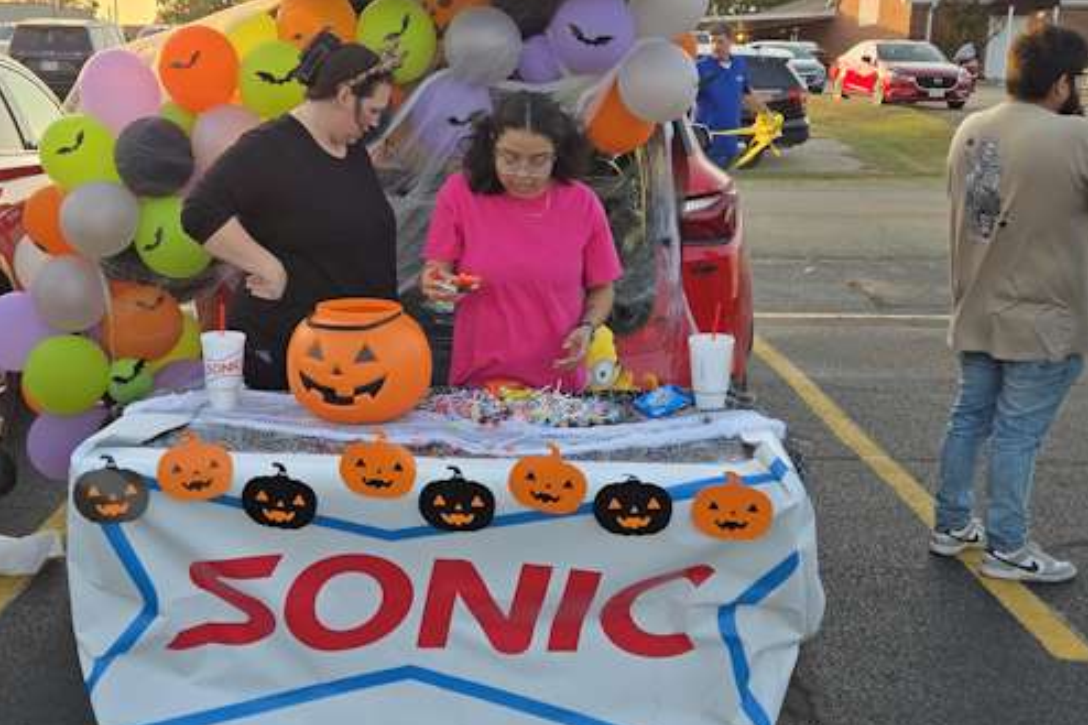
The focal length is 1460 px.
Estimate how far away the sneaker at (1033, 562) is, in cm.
453.2
